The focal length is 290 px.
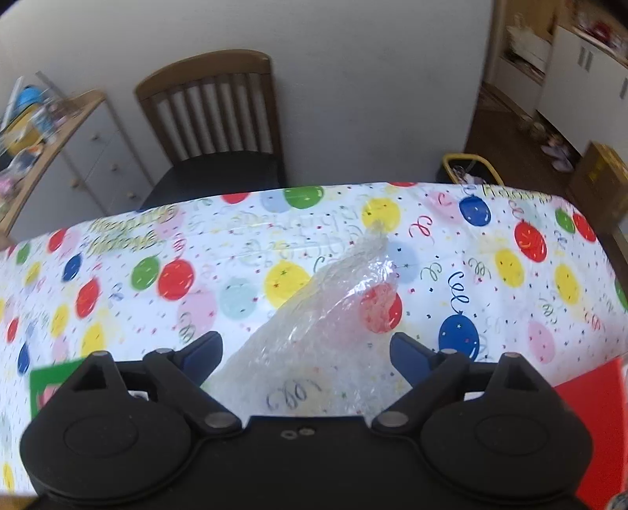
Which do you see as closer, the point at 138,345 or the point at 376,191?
the point at 138,345

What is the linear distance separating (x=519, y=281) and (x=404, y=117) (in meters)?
0.879

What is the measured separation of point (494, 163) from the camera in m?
1.419

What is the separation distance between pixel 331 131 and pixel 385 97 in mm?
230

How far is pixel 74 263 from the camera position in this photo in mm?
297

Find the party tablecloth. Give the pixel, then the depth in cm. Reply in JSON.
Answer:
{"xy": [510, 275], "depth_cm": 23.3}

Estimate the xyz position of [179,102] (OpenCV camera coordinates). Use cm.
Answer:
(-41.4, -53.0, 77.1)

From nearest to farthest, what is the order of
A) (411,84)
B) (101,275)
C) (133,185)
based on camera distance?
(101,275), (411,84), (133,185)

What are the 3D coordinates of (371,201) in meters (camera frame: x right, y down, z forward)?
(0.066, -0.068, 0.293)

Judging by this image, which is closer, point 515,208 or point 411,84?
point 515,208

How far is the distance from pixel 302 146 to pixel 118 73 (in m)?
0.709

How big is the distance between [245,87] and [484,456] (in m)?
0.899

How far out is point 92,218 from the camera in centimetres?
66.2

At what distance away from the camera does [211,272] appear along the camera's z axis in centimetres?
26.7

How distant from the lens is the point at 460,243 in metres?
0.255

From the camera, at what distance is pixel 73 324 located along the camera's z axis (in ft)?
0.816

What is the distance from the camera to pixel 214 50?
0.652m

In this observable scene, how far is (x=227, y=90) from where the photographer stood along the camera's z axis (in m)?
0.755
